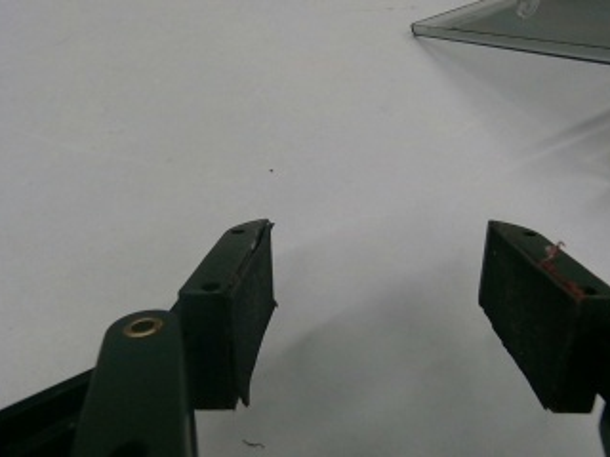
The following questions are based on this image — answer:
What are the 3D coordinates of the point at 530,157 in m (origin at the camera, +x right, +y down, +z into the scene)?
(0.088, -0.028, 0.154)

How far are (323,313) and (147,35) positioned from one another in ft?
0.643

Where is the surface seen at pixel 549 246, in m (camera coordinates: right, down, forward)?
(0.049, 0.004, 0.079)

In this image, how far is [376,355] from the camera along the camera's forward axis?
11.3 centimetres

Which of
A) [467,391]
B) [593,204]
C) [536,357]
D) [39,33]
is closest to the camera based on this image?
[536,357]

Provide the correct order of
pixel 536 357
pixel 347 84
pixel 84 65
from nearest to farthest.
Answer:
1. pixel 536 357
2. pixel 347 84
3. pixel 84 65

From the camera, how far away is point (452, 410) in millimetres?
102

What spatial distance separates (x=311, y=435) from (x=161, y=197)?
3.95 inches

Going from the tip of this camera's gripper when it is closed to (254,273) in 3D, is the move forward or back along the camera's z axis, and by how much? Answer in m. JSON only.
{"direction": "back", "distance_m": 0.029}

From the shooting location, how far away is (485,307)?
110 mm

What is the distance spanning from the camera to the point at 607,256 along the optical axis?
0.125 m

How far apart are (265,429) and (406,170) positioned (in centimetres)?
10.1

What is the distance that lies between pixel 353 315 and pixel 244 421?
0.041 m

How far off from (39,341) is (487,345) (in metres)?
0.129

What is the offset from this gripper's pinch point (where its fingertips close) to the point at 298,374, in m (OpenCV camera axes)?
(-0.020, 0.032, 0.000)

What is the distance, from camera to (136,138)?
18.1cm

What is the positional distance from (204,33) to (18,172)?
11.9cm

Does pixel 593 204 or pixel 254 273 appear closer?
pixel 254 273

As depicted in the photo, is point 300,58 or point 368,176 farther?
point 300,58

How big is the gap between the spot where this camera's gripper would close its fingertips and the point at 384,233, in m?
0.028

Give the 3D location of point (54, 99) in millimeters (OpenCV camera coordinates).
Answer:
(-117, -60, 202)

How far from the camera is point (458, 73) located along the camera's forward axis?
0.628 ft

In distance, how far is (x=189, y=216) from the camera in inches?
5.94

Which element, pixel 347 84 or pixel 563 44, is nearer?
pixel 563 44

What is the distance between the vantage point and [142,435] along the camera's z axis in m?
0.048

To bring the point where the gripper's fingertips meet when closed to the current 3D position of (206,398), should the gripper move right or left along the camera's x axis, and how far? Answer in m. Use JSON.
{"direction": "left", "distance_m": 0.036}

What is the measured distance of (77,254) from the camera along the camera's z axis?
5.70 inches
